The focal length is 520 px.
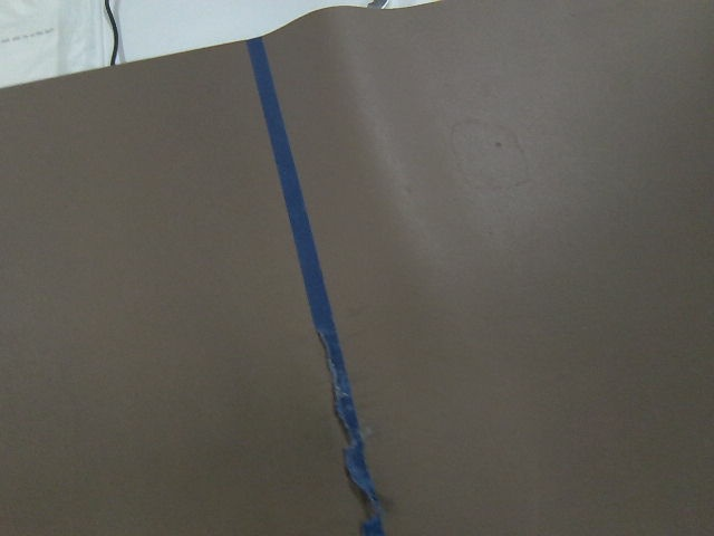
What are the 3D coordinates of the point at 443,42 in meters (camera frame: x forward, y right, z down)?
(0.327, 0.054, -0.144)

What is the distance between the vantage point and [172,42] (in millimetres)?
463

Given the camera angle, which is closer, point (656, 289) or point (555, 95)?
point (656, 289)

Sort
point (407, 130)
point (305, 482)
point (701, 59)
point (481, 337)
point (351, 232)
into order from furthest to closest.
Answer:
point (701, 59) → point (407, 130) → point (351, 232) → point (481, 337) → point (305, 482)

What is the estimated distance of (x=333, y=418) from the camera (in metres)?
0.243

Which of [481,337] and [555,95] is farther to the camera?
[555,95]

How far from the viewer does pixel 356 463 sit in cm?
23.5

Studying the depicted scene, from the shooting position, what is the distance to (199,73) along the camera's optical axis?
1.041ft

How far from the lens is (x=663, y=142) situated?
30.1 cm

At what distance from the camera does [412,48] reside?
1.065 ft

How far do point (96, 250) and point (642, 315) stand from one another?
0.284 m

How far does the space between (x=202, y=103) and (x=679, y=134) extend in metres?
0.282

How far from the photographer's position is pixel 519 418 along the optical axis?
0.799ft

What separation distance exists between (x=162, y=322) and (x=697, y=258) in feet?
0.919

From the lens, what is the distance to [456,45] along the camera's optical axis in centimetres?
32.6

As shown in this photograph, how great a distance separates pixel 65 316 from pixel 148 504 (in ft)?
0.336

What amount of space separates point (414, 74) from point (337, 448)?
0.725ft

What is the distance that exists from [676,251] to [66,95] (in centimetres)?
35.9

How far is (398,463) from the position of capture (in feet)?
0.772

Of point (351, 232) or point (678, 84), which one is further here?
point (678, 84)

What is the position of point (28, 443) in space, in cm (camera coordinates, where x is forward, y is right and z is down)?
(23.8, -15.2, 8.0)

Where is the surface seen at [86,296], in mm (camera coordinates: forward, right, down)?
(265, -138, 13)

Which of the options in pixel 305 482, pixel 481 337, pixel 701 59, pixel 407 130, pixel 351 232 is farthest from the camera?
pixel 701 59
